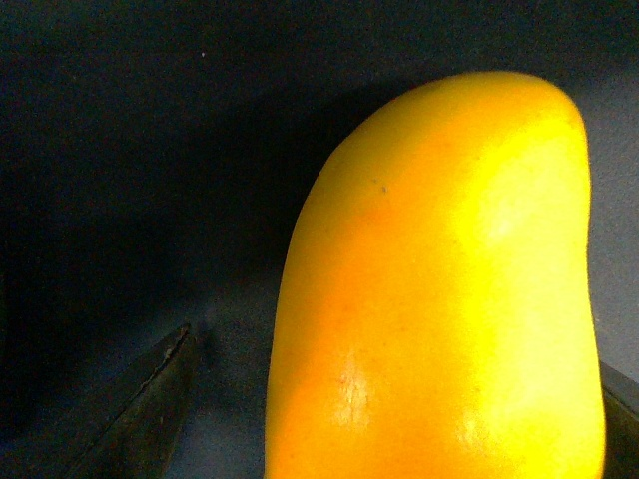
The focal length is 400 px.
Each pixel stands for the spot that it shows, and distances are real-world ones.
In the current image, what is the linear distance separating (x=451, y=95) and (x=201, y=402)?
94 millimetres

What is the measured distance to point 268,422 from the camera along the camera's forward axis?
0.075 metres

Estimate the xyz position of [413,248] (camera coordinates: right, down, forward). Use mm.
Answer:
(15, 1, 62)

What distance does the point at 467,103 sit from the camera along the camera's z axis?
65mm

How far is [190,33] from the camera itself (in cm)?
10.9

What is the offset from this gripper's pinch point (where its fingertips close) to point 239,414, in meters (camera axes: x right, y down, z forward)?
(-0.029, 0.023, 0.004)

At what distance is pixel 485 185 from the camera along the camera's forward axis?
0.061 m

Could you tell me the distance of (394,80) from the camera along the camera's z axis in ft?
0.355

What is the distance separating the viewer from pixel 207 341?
0.349 feet

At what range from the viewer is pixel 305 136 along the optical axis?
0.108 m

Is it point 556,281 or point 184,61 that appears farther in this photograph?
point 184,61

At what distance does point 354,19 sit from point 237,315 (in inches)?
3.44

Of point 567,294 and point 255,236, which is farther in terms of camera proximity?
point 255,236

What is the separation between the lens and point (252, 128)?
0.354 ft

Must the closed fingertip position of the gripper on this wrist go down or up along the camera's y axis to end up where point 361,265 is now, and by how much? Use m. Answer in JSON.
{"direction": "up", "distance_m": 0.019}

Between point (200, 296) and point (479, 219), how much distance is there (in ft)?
0.248

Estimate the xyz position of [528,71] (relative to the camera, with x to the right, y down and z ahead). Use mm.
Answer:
(58, -48, 109)

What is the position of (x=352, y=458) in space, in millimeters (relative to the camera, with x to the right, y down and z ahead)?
(5, 34, 62)

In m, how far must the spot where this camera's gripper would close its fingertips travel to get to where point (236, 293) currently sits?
0.032

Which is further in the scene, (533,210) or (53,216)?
(53,216)

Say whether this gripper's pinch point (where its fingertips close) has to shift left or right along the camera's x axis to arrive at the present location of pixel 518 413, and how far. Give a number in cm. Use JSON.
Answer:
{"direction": "right", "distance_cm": 2.2}

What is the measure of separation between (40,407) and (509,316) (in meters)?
0.119

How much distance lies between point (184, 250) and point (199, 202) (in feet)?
0.046

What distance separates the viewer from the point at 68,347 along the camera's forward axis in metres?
0.107
